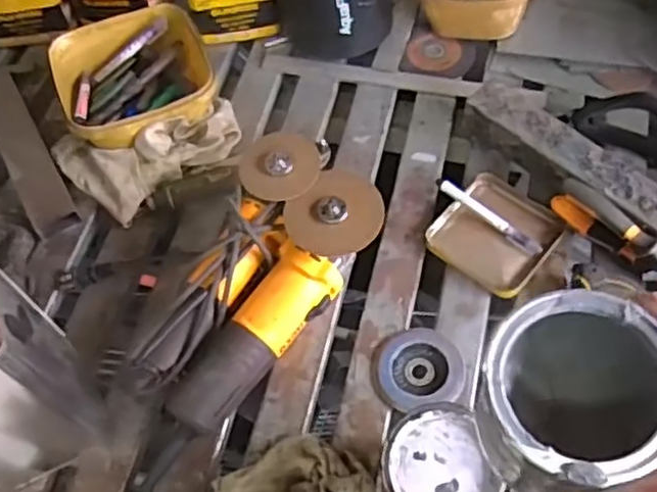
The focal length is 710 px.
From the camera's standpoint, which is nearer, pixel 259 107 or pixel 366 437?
pixel 366 437

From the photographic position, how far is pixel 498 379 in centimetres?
37.1

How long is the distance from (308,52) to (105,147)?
0.954 feet

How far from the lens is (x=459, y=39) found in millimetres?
899

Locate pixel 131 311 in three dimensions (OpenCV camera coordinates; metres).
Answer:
(-0.214, 0.072, 0.768)

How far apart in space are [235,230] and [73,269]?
0.207 metres

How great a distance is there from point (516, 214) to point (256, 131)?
32.4cm

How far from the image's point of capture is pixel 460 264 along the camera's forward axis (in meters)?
0.753

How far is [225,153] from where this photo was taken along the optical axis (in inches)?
32.50

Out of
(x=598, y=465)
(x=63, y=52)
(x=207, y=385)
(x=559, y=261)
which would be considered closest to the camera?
(x=598, y=465)

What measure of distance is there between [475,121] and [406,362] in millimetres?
295

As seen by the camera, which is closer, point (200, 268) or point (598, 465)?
point (598, 465)

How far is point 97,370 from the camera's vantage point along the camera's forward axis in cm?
74.0

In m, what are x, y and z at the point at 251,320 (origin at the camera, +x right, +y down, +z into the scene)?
(-0.073, 0.070, 0.671)

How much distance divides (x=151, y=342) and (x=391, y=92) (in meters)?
0.432

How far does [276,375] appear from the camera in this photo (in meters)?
0.713

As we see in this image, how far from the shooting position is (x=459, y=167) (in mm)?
834

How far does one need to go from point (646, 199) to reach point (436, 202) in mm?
218

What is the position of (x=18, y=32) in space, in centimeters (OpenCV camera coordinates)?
(-40.7, -28.1, 93.1)

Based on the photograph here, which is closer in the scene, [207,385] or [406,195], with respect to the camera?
[207,385]

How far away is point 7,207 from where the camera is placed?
0.836 meters

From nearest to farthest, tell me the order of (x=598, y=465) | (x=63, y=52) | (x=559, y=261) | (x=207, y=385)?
(x=598, y=465)
(x=207, y=385)
(x=559, y=261)
(x=63, y=52)

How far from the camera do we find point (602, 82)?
86.5 centimetres
